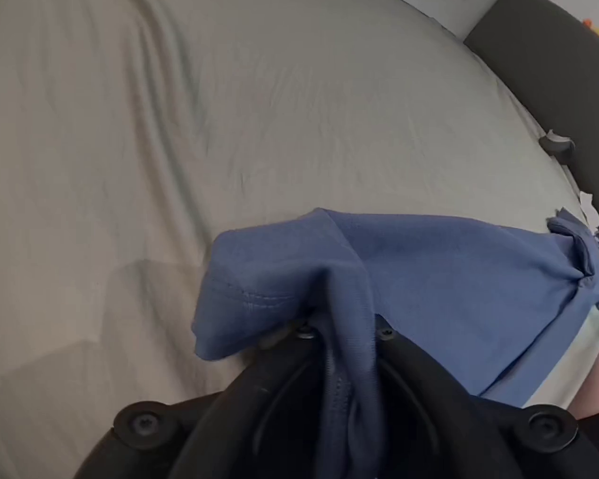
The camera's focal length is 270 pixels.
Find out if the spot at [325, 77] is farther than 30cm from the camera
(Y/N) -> N
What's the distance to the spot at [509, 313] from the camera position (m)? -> 0.163m
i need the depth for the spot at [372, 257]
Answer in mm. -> 144mm
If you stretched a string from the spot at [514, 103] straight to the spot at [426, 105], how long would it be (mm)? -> 798mm
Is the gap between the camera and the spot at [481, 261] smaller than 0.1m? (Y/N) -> N
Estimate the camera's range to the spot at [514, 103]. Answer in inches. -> 26.8in
